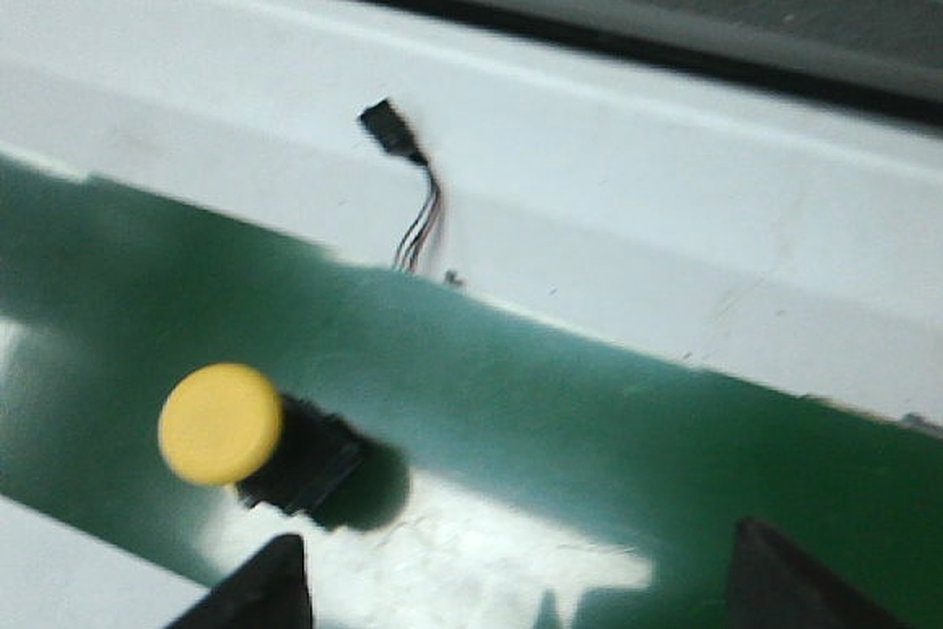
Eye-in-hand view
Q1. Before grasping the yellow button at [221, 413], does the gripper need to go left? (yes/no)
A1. Yes.

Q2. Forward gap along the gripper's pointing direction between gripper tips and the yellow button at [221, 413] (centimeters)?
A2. 11.9 cm.

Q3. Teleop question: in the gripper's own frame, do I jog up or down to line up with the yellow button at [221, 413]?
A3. Down.

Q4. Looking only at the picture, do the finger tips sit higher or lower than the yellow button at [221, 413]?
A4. Lower.

